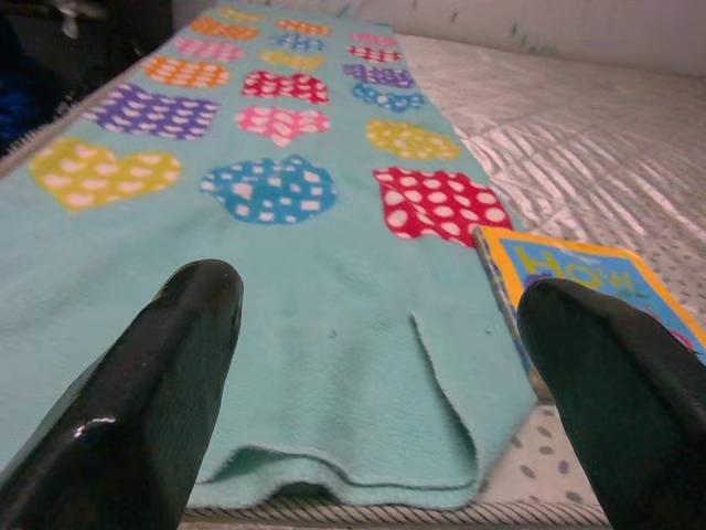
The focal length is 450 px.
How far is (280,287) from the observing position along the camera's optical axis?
0.321m

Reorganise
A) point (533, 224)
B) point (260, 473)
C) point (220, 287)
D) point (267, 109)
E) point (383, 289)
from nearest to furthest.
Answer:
point (220, 287), point (260, 473), point (383, 289), point (533, 224), point (267, 109)

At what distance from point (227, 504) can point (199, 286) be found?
157 mm

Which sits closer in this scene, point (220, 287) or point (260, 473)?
point (220, 287)

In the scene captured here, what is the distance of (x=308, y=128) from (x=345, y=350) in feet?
1.263

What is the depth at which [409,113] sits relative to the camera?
70.3cm

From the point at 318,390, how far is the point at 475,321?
0.433 ft

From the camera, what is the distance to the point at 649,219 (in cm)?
52.7

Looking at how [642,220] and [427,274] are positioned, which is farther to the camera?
[642,220]

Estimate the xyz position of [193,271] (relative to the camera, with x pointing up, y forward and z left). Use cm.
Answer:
(-0.1, 9.1, 3.3)

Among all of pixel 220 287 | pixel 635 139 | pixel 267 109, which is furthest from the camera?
pixel 635 139

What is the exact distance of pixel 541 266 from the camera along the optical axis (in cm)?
39.7

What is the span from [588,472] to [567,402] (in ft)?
0.039

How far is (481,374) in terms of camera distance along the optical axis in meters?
0.279

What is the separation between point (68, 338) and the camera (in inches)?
10.09

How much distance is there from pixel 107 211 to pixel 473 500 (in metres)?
0.340

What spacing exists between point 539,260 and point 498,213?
0.269 feet

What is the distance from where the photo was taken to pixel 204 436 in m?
0.081

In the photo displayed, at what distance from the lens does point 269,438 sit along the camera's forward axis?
0.721 ft

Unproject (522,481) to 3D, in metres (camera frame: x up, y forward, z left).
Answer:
(-0.113, 0.235, -0.086)

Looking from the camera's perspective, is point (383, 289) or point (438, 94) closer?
point (383, 289)

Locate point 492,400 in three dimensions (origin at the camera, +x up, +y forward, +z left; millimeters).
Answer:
(-79, 264, -78)

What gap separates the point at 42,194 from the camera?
0.371 metres
